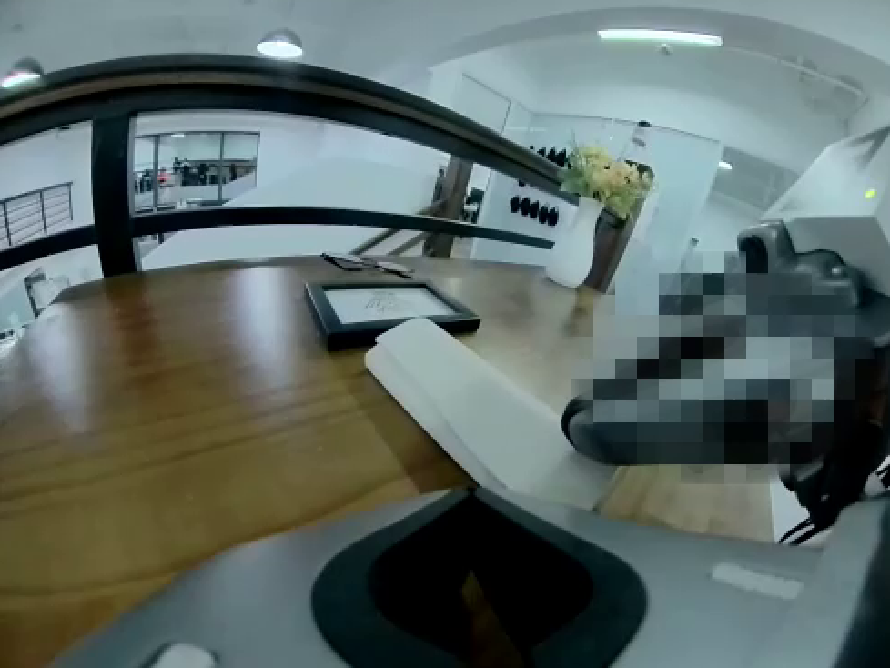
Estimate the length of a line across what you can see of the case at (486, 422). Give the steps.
Physical size ≈ 5.4 cm
Opposite edges: (457, 462), (514, 385)
Size in the image = √((514 - 457)² + (462 - 385)²) = 96 px
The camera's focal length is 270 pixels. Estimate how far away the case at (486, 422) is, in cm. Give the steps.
Distance from the camera = focal length × physical size / size in the image = 270 × 5.4 / 96 = 15.2 cm
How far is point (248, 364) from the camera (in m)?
0.15
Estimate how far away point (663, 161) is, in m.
2.19
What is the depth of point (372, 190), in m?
1.86
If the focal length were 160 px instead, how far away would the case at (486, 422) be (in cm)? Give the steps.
Distance from the camera = focal length × physical size / size in the image = 160 × 5.4 / 96 = 9.0 cm
